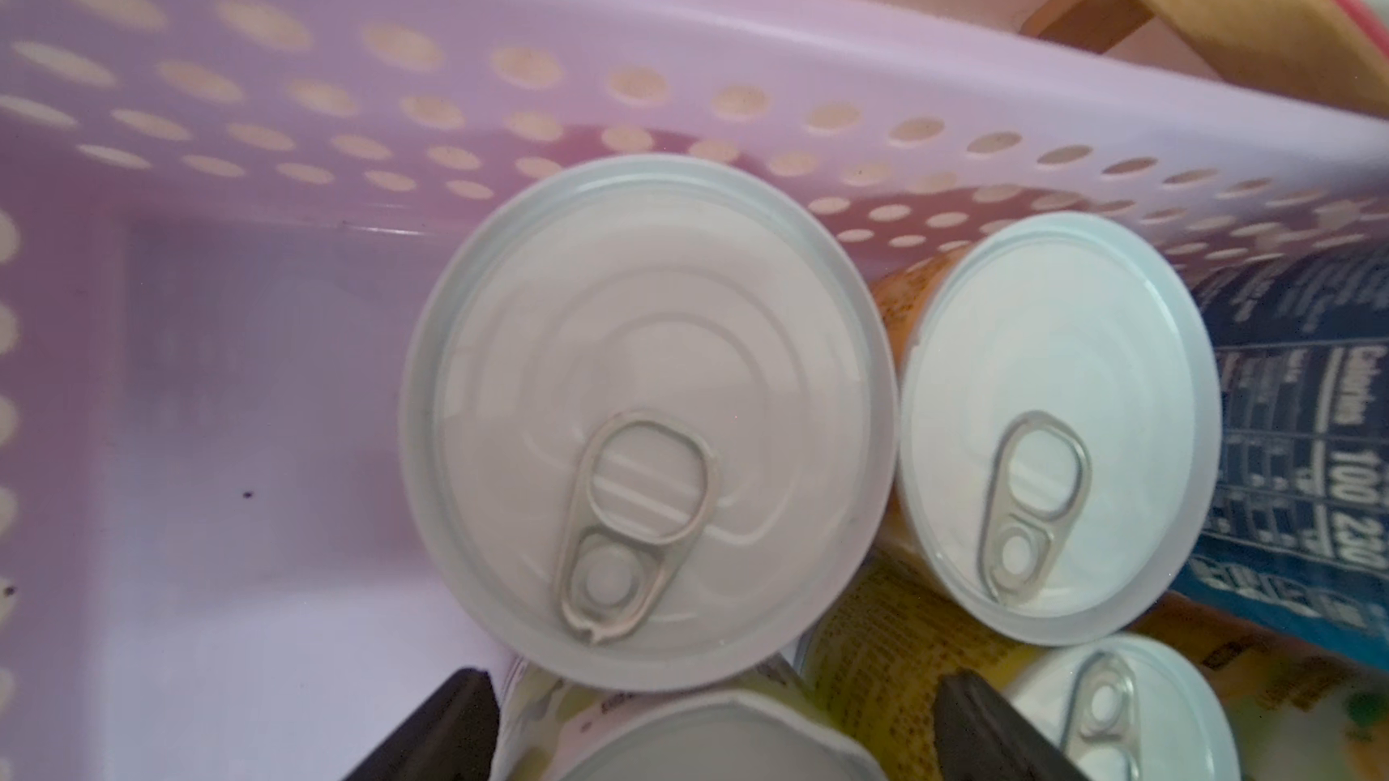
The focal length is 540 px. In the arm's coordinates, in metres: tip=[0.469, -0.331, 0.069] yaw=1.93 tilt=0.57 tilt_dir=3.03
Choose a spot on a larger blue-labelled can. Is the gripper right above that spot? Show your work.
Larger blue-labelled can: at (1340, 550)
Going straight down, the gripper lands at: (714, 703)
Offset right in the image: about 0.108 m
Offset up in the image: about 0.025 m
Image right, in the arm's axes = (cos(yaw), sin(yaw)) = (cos(1.93), sin(1.93)) = (-0.352, 0.936)
Image up, in the arm's axes = (-sin(yaw), cos(yaw)) = (-0.936, -0.352)
Move = offset right * image right + offset up * image up = 0.108 * (-0.352, 0.936) + 0.025 * (-0.936, -0.352) = (-0.061, 0.092) m
New position = tip + move = (0.469, -0.331) + (-0.061, 0.092) = (0.408, -0.239) m
Distance to move = sqrt((-0.061)^2 + 0.092^2) = 0.110 m
Lined up (within 0.02 m)? 0.110 >= 0.02, so no
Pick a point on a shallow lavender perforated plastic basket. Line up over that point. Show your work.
Shallow lavender perforated plastic basket: at (244, 111)
Going straight down, the gripper lands at: (714, 703)
Offset right in the image: about -0.072 m
Offset up in the image: about 0.090 m
Image right, in the arm's axes = (cos(yaw), sin(yaw)) = (cos(1.93), sin(1.93)) = (-0.352, 0.936)
Image up, in the arm's axes = (-sin(yaw), cos(yaw)) = (-0.936, -0.352)
Move = offset right * image right + offset up * image up = -0.072 * (-0.352, 0.936) + 0.090 * (-0.936, -0.352) = (-0.059, -0.099) m
New position = tip + move = (0.469, -0.331) + (-0.059, -0.099) = (0.410, -0.430) m
Distance to move = sqrt((-0.059)^2 + (-0.099)^2) = 0.115 m
Lined up to begin with (within 0.02 m)? 0.115 >= 0.02, so no
